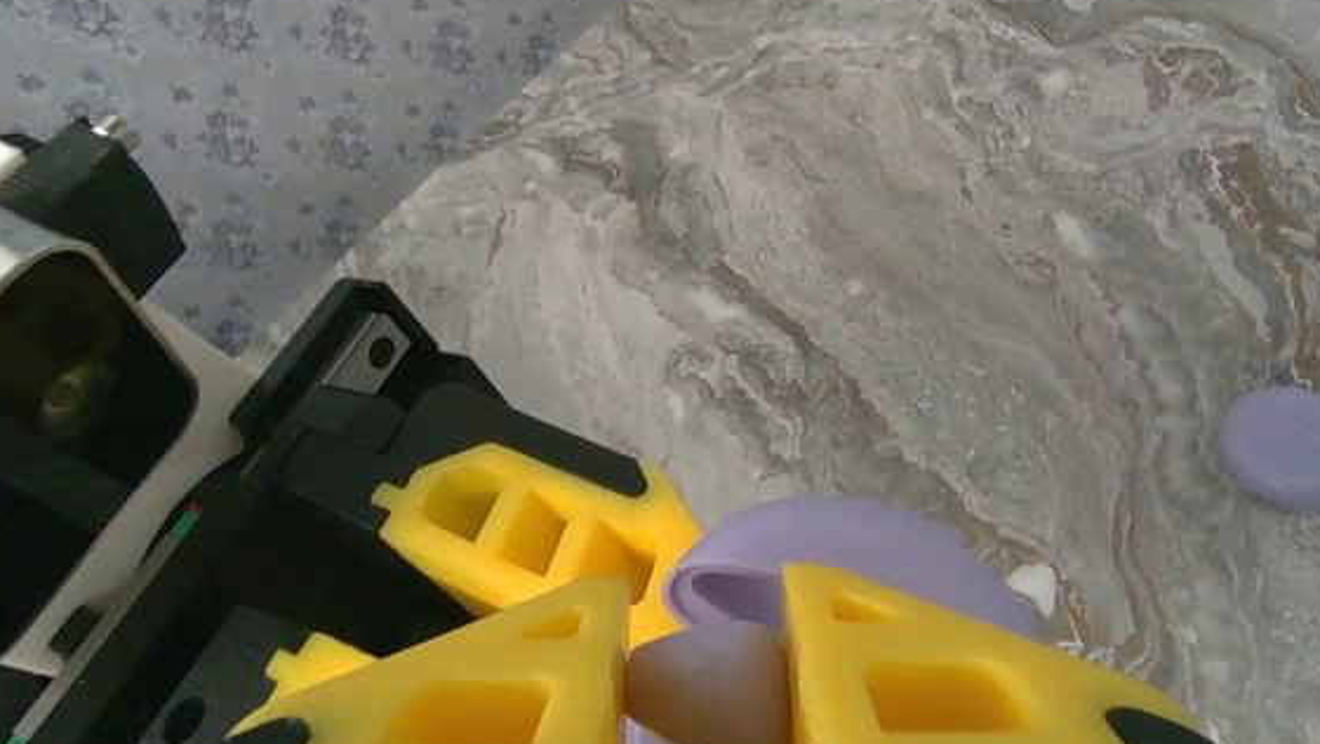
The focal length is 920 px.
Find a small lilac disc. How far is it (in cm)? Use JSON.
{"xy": [1290, 443], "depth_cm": 35.4}
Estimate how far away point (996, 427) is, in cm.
42.4
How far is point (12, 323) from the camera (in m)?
0.09
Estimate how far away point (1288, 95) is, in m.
0.47
